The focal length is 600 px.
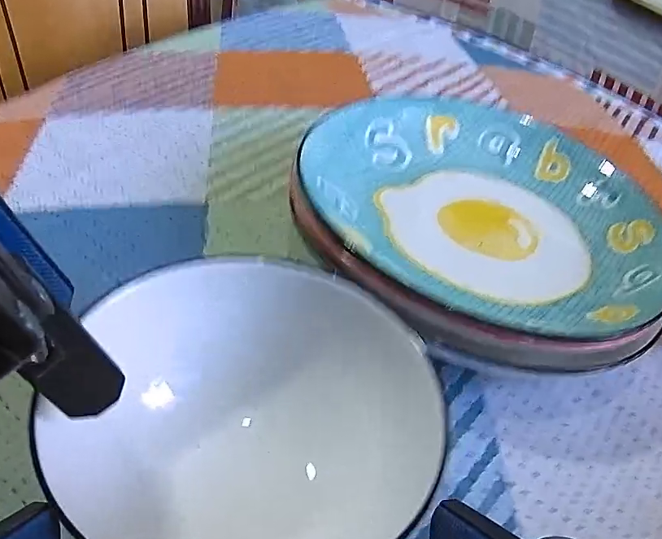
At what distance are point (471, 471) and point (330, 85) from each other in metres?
0.345

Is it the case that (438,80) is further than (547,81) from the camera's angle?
No

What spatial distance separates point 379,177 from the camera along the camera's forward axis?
0.327 m

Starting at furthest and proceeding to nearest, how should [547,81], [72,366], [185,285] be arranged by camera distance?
[547,81]
[185,285]
[72,366]

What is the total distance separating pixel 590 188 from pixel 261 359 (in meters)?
0.253

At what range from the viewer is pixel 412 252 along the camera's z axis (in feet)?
0.919

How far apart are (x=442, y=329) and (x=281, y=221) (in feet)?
0.438

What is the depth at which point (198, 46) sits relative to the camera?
20.65 inches

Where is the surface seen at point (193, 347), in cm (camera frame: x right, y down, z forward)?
(-3.8, 2.1, 16.2)

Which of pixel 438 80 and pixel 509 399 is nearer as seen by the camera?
pixel 509 399

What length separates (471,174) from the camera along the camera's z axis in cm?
34.5

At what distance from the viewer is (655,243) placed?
0.286m

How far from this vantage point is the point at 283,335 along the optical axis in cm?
16.7

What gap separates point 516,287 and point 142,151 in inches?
9.45

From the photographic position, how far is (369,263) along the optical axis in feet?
0.764

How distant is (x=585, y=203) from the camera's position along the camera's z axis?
0.332 metres

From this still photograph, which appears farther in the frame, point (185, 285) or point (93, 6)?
point (93, 6)

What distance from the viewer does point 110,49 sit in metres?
0.681

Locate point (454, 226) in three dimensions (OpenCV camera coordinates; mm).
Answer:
(62, -22, 301)

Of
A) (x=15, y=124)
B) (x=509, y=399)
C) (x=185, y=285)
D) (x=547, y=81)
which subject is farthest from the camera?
(x=547, y=81)

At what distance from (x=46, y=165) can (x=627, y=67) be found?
3.940 feet

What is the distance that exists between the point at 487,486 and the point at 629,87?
1.220 meters

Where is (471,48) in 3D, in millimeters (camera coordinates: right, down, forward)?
(152, -236, 603)
